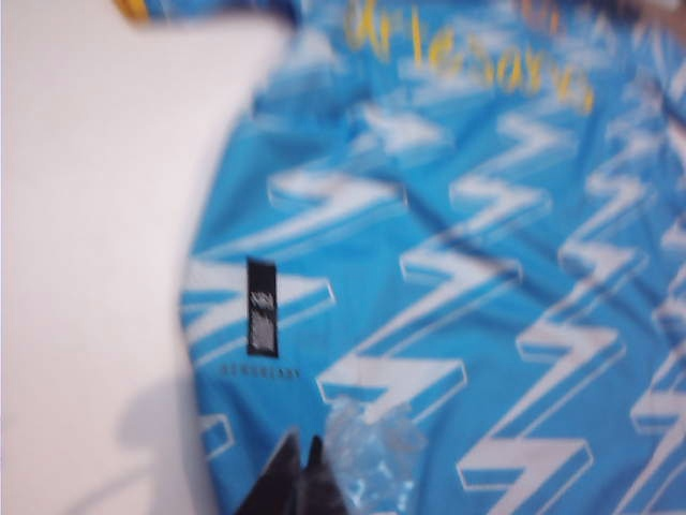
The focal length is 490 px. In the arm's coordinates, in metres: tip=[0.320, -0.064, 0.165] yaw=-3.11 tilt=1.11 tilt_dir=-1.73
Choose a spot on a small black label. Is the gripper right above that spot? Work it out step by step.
Small black label: pixel (263, 306)
Where the gripper would land: (207, 513)
Error right in the picture ≈ 0.009 m
Error up in the picture ≈ 0.092 m
Picture right, in the arm's axes = (cos(yaw), sin(yaw)) = (cos(-3.11), sin(-3.11)) = (-1.000, -0.032)
Picture up, in the arm's axes = (-sin(yaw), cos(yaw)) = (0.032, -1.000)
Move = error right × picture right + error up × picture up = 0.009 × (-1.000, -0.032) + 0.092 × (0.032, -1.000) = (-0.006, -0.092) m
Goal = tip + move = (0.320, -0.064) + (-0.006, -0.092) = (0.314, -0.156) m
Length of the move = √((-0.006)² + (-0.092)²) = 0.092 m
Lined up (within 0.02 m)? 0.092 ≥ 0.02, so no
